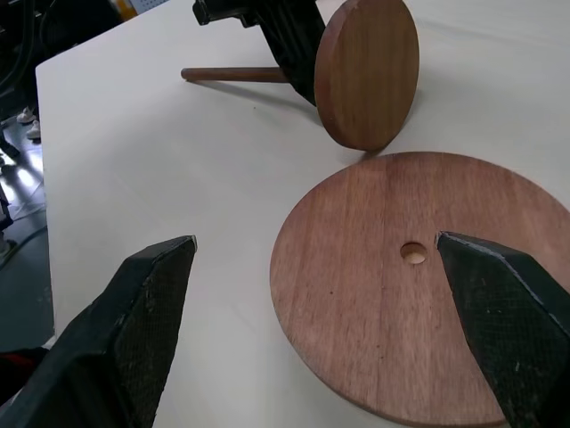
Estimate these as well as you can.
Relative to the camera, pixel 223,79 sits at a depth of 33 cm.
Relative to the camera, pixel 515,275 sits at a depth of 7 cm.
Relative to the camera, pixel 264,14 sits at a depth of 23 cm.
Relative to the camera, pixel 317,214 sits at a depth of 20 cm.
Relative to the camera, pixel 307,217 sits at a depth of 20 cm.
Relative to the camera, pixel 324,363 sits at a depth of 15 cm.
